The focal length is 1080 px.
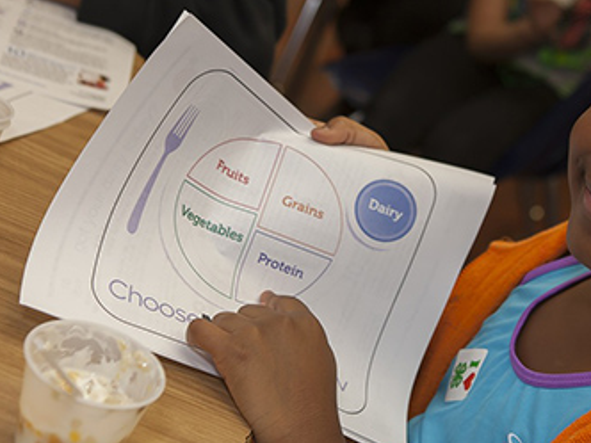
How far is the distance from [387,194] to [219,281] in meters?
0.19

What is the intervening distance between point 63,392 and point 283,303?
0.94ft

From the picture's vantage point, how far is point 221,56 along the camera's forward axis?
35.7 inches

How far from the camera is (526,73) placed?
8.25 ft

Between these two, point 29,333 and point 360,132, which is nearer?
point 29,333

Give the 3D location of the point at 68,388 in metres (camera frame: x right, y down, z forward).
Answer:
(-0.15, 0.11, 0.71)

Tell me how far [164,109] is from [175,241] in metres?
0.11

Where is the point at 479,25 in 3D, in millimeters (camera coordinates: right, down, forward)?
(425, -452, 2467)

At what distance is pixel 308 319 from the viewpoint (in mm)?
928

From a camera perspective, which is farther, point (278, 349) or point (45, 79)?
point (45, 79)

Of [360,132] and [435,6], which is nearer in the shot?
[360,132]

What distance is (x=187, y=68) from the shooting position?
0.88 meters

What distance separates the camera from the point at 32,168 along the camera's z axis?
1.05m

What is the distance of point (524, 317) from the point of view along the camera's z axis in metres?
1.14

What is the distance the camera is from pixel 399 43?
268 centimetres

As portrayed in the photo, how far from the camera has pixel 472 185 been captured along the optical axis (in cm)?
105

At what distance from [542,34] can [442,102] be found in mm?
270

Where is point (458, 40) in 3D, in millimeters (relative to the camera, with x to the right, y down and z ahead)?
(390, -436, 2570)

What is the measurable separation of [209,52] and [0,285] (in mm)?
248

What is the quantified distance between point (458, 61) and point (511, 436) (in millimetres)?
1640

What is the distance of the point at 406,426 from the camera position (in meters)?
1.03

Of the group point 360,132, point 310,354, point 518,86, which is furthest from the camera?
point 518,86

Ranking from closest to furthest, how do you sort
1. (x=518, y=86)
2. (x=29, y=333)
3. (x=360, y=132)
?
(x=29, y=333) → (x=360, y=132) → (x=518, y=86)
